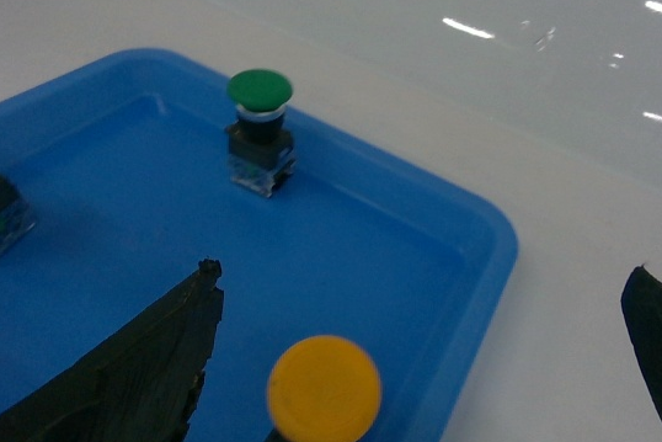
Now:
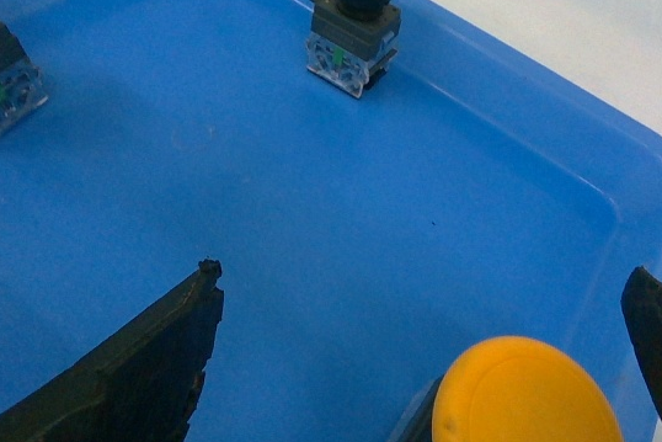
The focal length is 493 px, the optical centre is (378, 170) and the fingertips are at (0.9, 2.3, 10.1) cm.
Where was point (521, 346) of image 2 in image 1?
[325, 339]
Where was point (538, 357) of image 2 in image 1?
[332, 345]
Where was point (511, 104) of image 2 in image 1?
[383, 189]
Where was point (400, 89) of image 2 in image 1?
[303, 186]
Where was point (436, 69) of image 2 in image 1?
[327, 169]
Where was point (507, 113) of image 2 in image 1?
[383, 197]
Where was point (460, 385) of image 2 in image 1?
[284, 361]
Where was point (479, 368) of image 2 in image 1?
[297, 352]
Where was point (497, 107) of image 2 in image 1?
[375, 193]
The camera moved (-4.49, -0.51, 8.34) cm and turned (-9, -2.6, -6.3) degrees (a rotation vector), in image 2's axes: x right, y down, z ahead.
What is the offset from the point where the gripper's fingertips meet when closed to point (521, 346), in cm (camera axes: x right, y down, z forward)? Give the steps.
Same point in image 1: (325, 339)
Lens distortion: small
Without the rotation = (325, 339) rotated by (9, 2.6, 6.3) degrees = (336, 251)
Parallax in x = 336 − 521 = -185 px
Pixels from centre = 336 − 378 = -42 px
Depth = (focal length × move right − pixels from centre × move ahead) / parallax = (493 × (-4.49) − (-42) × 8.34) / (-185) = (-2213.57 − (-350.28)) / (-185) = -1863.29 / (-185) = 10.1 cm
Right of the camera = (x − centre x) × depth / focal length = (521 − 378) × 10.1 / 493 = 2.9 cm
Down from the camera = (y − centre y) × depth / focal length = (346 − 170) × 10.1 / 493 = 3.6 cm
Offset = (right, down, depth) − fingertips = (2.9, 3.6, 10.1) − (0.9, 2.3, 10.1) = (2.0, 1.3, 0.0) cm
If I closed now, would that point be between the fingertips? maybe
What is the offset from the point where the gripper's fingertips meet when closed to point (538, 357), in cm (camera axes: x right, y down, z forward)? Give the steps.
Same point in image 1: (332, 345)
Lens distortion: small
Without the rotation = (332, 345) rotated by (9, 2.6, 6.3) degrees = (342, 257)
Parallax in x = 342 − 538 = -196 px
Pixels from centre = 342 − 378 = -36 px
Depth = (focal length × move right − pixels from centre × move ahead) / parallax = (493 × (-4.49) − (-36) × 8.34) / (-196) = (-2213.57 − (-300.24)) / (-196) = -1913.33 / (-196) = 9.8 cm
Right of the camera = (x − centre x) × depth / focal length = (538 − 378) × 9.8 / 493 = 3.2 cm
Down from the camera = (y − centre y) × depth / focal length = (357 − 170) × 9.8 / 493 = 3.7 cm
Offset = (right, down, depth) − fingertips = (3.2, 3.7, 9.8) − (0.9, 2.3, 10.1) = (2.3, 1.4, -0.3) cm
If I closed now, would that point be between the fingertips? maybe
